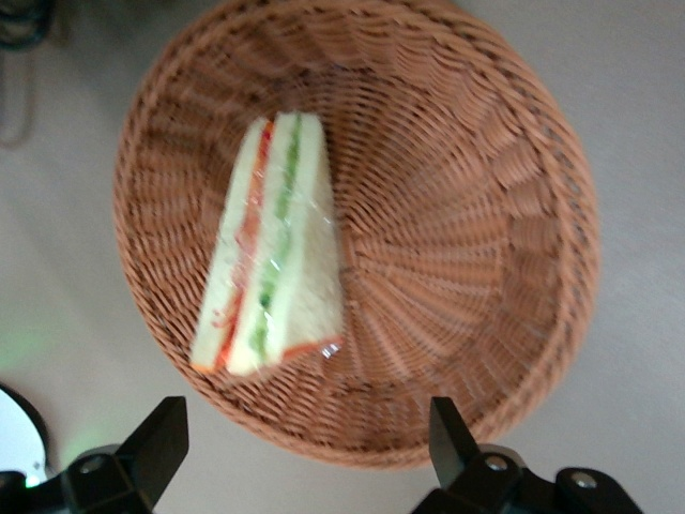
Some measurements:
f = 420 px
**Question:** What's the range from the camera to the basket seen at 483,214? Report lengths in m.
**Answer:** Approximately 0.248 metres

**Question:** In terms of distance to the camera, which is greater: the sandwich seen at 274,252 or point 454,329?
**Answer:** Point 454,329

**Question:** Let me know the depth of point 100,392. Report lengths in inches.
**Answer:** Approximately 17.0 inches

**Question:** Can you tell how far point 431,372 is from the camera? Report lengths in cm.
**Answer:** Approximately 28.6 centimetres

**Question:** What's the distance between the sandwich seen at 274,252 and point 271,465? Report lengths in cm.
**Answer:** Approximately 27.1 centimetres

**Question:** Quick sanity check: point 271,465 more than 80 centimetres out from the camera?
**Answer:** No

